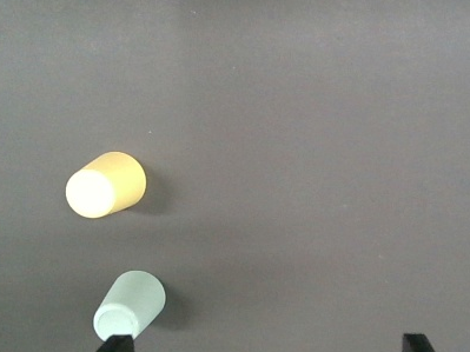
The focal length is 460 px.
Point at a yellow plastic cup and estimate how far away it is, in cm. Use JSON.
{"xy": [110, 185], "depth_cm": 51.8}
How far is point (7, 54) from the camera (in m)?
0.56
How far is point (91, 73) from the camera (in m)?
0.57
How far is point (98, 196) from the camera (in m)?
0.52
